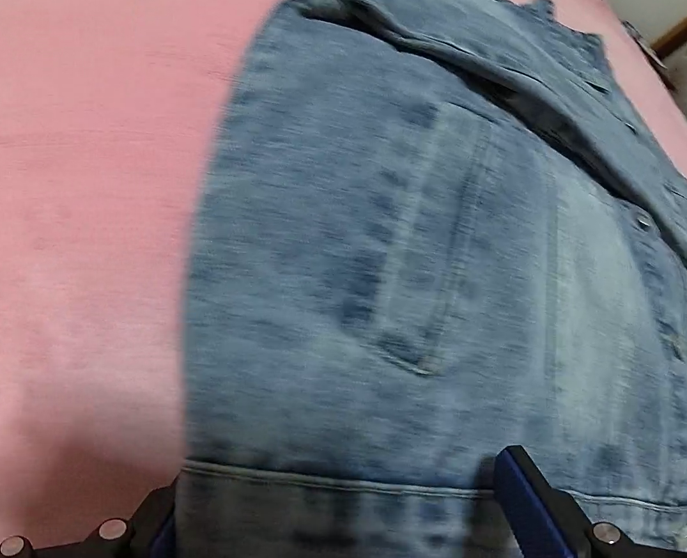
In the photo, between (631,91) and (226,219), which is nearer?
(226,219)

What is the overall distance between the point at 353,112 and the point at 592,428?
15.2cm

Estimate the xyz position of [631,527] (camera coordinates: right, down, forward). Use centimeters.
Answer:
(13.0, 10.5, 11.3)

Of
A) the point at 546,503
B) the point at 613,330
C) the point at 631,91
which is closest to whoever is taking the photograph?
the point at 546,503

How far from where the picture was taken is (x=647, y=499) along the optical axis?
0.122m

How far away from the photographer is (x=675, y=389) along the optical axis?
0.155 meters

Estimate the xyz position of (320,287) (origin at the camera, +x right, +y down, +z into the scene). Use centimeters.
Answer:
(-0.6, 0.2, 11.0)

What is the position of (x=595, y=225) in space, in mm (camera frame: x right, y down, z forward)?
(128, -32, 171)

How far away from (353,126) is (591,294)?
0.122m

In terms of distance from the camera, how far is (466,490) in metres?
0.095

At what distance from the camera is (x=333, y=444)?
0.296 feet

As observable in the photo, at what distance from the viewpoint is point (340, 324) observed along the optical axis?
0.349ft

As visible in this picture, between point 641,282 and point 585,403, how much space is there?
0.103 m

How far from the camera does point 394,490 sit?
0.294 feet

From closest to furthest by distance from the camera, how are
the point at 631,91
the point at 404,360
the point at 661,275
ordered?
the point at 404,360 → the point at 661,275 → the point at 631,91

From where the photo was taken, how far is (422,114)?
0.488 ft

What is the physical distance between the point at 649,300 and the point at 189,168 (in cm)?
23.4

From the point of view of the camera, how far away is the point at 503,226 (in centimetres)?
13.7

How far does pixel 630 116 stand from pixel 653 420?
40.1 centimetres

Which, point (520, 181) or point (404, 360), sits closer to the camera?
point (404, 360)

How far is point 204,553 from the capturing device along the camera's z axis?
0.223 ft

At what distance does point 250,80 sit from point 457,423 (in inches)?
5.58

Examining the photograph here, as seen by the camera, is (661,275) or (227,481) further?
(661,275)
